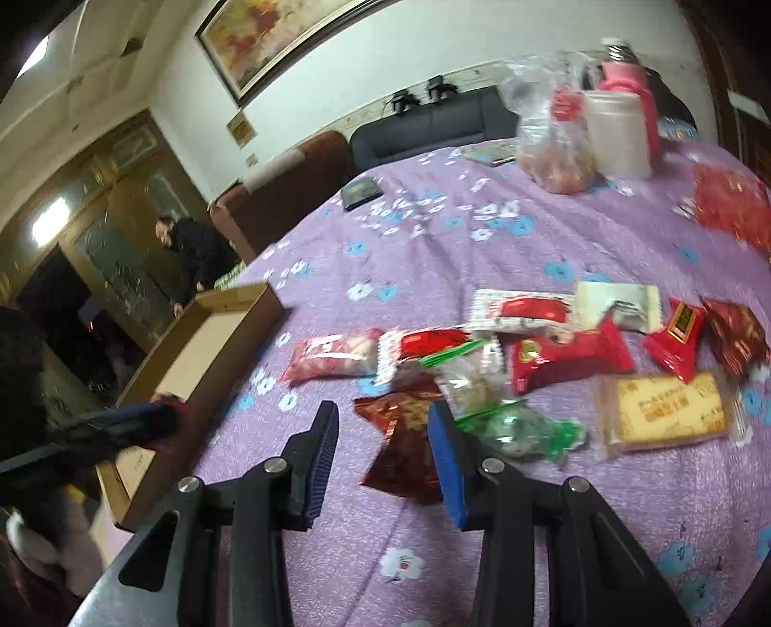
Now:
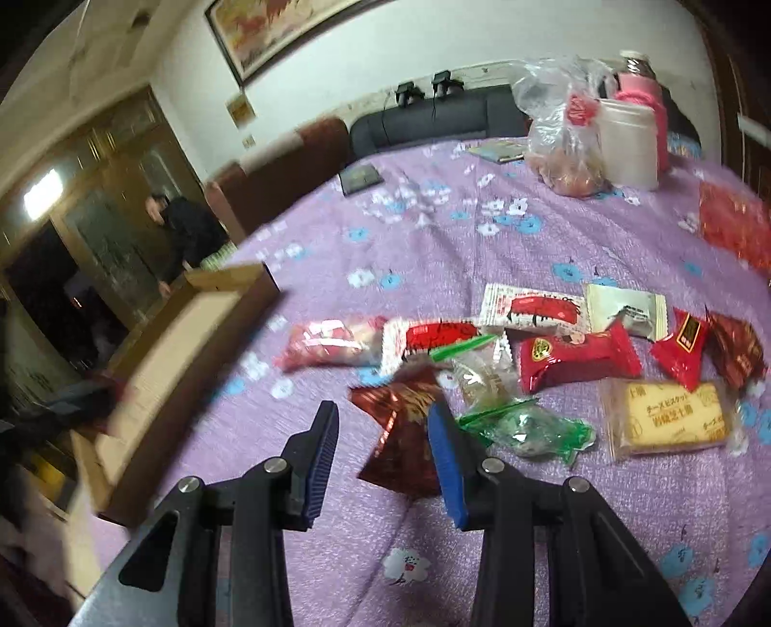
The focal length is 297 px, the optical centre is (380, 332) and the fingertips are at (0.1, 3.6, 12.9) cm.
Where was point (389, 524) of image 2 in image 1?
[385, 525]
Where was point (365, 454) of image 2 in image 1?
[365, 460]
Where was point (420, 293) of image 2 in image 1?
[415, 303]
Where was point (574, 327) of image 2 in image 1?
[563, 326]
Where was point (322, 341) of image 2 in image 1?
[322, 354]
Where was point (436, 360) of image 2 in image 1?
[427, 366]
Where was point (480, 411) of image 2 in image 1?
[468, 414]
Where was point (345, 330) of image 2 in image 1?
[343, 343]
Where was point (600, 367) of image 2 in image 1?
[590, 364]
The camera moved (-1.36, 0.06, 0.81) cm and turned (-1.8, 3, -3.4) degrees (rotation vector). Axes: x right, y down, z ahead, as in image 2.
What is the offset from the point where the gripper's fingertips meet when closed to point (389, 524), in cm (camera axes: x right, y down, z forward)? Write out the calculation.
In image 1: (385, 525)
Lens distortion: too large to triangulate
Depth ≈ 11.7 cm
Right of the camera ≈ 0.4 cm
Down from the camera ≈ 8.9 cm
Offset = (right, down, depth) − fingertips = (0.4, 8.9, 11.7) − (0.1, 3.6, 12.9) = (0.3, 5.3, -1.2) cm
If I closed now, would that point be between the fingertips? no
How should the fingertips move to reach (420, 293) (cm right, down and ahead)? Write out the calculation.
In image 1: (415, 303)
Lens distortion: small
Corrected for the turn = (415, 303) rotated by (1.8, -3, 3.4) degrees = (401, 295)
Shift in x = 401 − 420 = -19 px
Pixels from centre = 401 − 380 = 21 px
Depth = (focal length × move right − pixels from centre × move ahead) / shift = (297 × (-1.36) − 21 × 0.81) / (-19) = (-403.92 − 17.01) / (-19) = -420.93 / (-19) = 22.2 cm
Right of the camera = (x − centre x) × depth / focal length = (420 − 380) × 22.2 / 297 = 3.0 cm
Down from the camera = (y − centre y) × depth / focal length = (293 − 332) × 22.2 / 297 = -2.9 cm
Offset = (right, down, depth) − fingertips = (3.0, -2.9, 22.2) − (0.1, 3.6, 12.9) = (2.9, -6.5, 9.3) cm
If I closed now, would that point be between the fingertips? no
